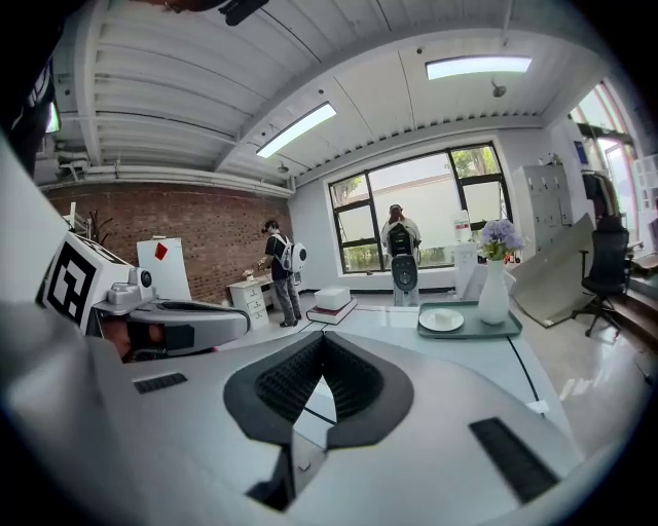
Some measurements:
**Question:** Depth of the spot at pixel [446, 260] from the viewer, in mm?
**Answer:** 2614 millimeters

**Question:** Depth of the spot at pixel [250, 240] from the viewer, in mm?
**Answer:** 3059 millimeters

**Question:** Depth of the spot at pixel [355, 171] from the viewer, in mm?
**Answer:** 3081 millimeters

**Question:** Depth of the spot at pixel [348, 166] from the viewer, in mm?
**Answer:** 2995 millimeters

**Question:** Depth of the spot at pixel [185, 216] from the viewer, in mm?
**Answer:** 2018 millimeters

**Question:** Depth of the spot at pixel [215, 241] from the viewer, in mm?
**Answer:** 2457 millimeters

